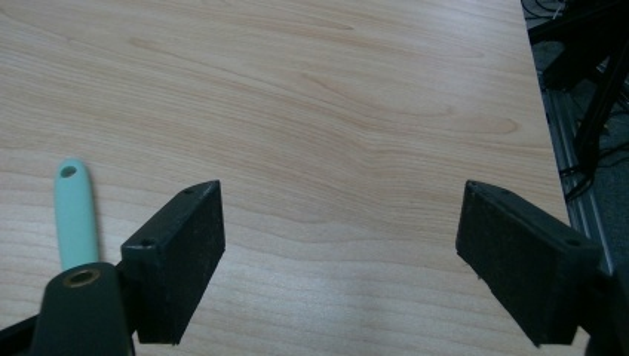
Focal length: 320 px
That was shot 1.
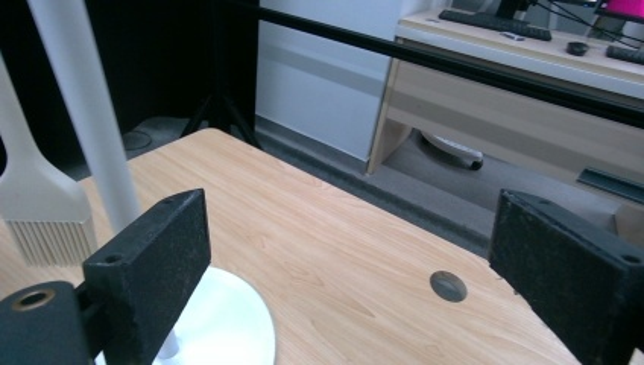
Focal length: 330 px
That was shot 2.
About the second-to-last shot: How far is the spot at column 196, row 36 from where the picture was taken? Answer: It's roughly 21.6 cm from the lens.
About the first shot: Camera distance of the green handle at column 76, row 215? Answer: Estimated at 14.3 cm.
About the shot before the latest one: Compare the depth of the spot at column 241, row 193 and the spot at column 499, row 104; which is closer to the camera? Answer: The nearer one is the spot at column 241, row 193.
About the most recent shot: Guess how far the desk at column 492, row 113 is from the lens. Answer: Somewhere near 127.4 cm.
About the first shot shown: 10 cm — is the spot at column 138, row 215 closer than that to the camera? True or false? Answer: false
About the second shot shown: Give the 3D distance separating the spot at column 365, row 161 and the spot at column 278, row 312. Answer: Roughly 134.1 cm in a straight line.
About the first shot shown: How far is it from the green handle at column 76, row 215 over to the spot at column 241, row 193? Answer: About 7.3 cm apart.
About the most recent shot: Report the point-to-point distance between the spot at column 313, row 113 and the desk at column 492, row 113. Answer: Roughly 82.0 cm.
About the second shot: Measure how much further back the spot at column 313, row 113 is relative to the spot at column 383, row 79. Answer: About 27.2 cm.
